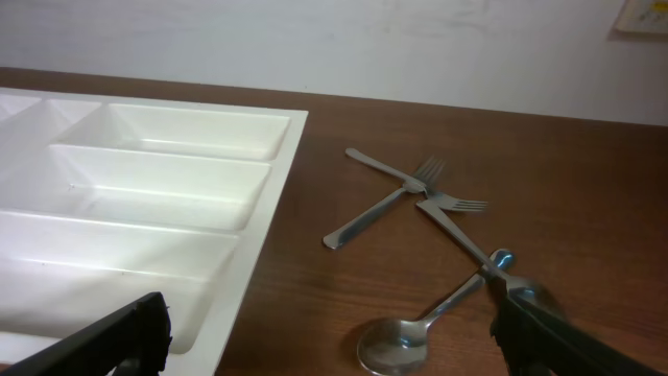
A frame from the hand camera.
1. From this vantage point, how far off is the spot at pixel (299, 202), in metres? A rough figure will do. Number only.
0.37
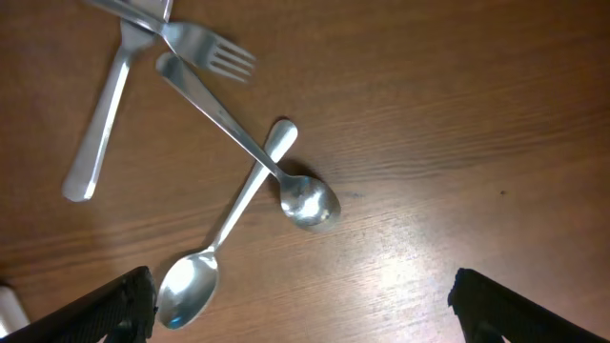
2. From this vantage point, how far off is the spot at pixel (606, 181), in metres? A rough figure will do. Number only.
0.31
